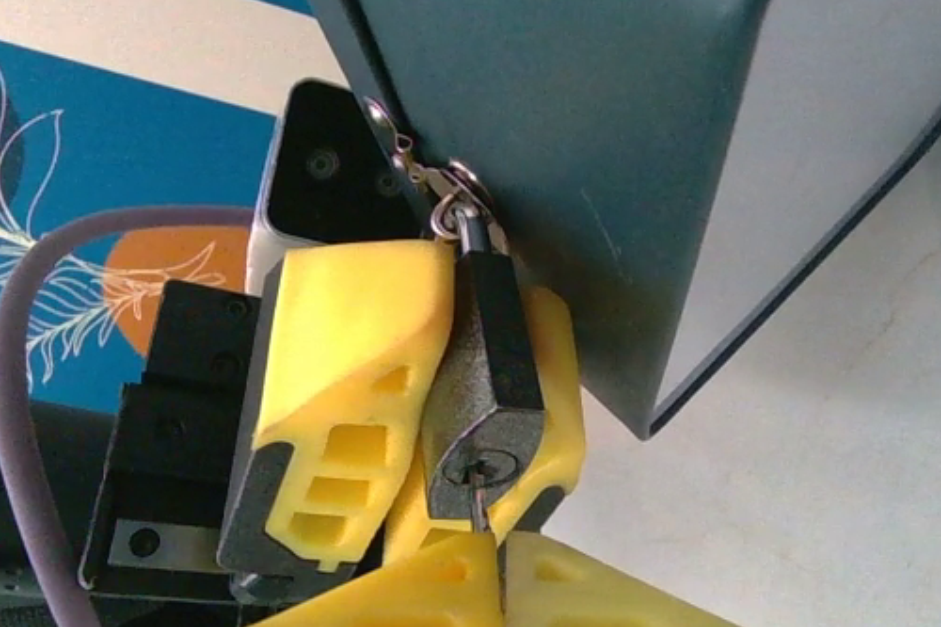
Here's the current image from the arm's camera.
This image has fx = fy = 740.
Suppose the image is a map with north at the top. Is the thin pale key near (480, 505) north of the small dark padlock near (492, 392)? no
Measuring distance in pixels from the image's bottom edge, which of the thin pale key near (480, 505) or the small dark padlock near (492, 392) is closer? the thin pale key
